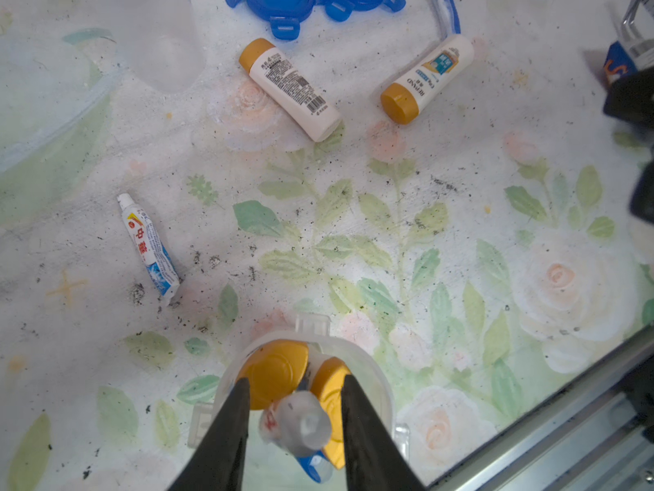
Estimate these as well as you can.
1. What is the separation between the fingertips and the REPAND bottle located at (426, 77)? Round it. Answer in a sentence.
The distance from the fingertips to the REPAND bottle located at (426, 77) is 13 in.
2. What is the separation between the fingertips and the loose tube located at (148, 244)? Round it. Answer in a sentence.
The distance from the fingertips to the loose tube located at (148, 244) is 8 in.
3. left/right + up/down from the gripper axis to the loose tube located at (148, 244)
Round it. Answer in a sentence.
To line the gripper up with the loose tube located at (148, 244) in its own frame, it should move 5 in left and 1 in down.
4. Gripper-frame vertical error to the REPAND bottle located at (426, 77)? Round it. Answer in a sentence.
For the arm to point straight at the REPAND bottle located at (426, 77), its up/down shift in the gripper's own frame is 4 in up.
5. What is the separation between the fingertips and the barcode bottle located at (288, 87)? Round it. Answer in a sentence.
The distance from the fingertips to the barcode bottle located at (288, 87) is 10 in.
